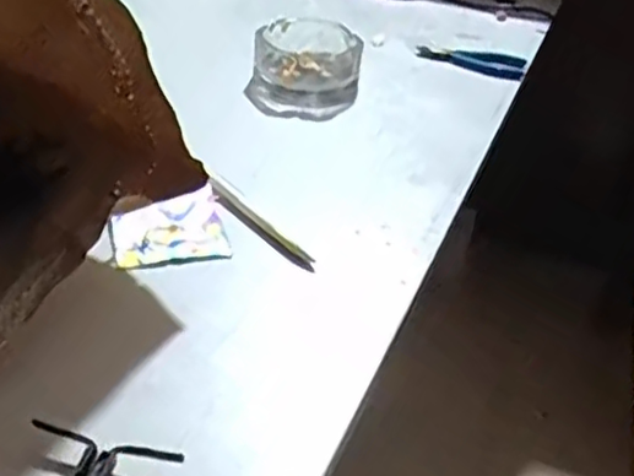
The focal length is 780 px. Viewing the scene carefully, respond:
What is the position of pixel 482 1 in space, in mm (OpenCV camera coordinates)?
(238, -340, 1120)

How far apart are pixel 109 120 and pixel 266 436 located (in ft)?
0.838

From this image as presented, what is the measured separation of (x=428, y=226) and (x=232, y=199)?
159 millimetres

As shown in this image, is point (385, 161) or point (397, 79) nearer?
point (385, 161)

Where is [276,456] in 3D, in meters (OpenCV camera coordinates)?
(-0.022, 0.121, 0.429)

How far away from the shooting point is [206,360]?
1.596 feet

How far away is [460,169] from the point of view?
2.386 ft

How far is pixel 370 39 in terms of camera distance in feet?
3.214

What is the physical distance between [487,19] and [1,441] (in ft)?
2.941

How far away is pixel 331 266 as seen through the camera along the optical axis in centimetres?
57.7

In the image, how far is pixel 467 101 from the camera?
86.2cm

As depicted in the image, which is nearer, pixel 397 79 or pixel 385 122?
pixel 385 122

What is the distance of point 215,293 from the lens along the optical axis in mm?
535

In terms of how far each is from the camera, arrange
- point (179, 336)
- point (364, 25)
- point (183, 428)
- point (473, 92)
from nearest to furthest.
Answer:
1. point (183, 428)
2. point (179, 336)
3. point (473, 92)
4. point (364, 25)

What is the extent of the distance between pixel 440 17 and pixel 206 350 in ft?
2.490

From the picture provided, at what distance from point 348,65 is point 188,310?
396 millimetres

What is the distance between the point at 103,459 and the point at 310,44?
22.55 inches

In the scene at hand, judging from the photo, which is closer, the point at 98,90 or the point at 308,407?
the point at 308,407

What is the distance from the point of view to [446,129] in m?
0.794

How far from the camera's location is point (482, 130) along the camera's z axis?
0.778 meters

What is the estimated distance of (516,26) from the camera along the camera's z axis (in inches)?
42.56

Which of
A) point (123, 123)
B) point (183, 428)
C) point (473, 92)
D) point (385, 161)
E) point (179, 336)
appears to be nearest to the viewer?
point (183, 428)

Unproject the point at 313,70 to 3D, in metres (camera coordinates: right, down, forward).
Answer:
(-0.004, -0.175, 0.814)
